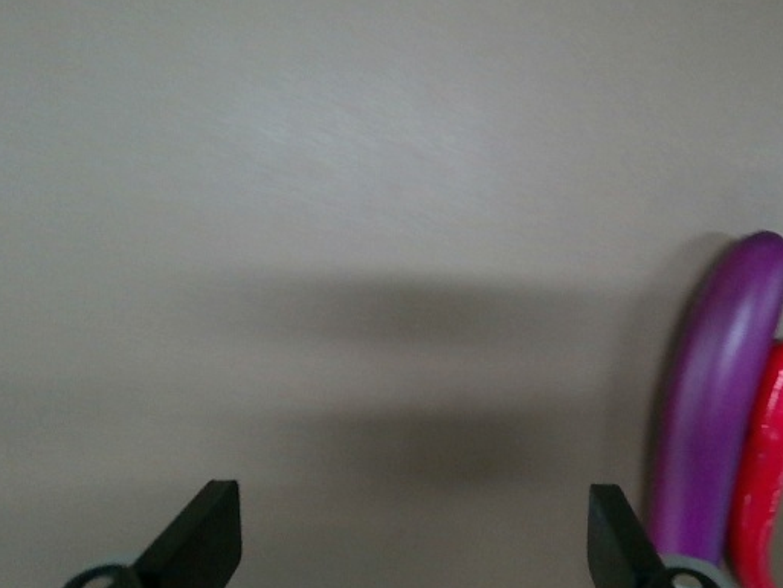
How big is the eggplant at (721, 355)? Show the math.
True size ≈ 16.2 cm
Opposite edges: (673, 553), (751, 236)
Apparent size = √((751 - 673)² + (553 - 236)²) = 326 px
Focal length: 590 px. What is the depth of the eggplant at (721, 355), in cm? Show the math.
Distance = focal length · true size / apparent size = 590 · 16.2 / 326 = 29.3 cm
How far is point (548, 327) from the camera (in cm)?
30.0
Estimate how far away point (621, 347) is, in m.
0.304
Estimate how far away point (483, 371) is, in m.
0.299
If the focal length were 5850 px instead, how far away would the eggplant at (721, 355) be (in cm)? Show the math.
Distance = focal length · true size / apparent size = 5850 · 16.2 / 326 = 290.7 cm
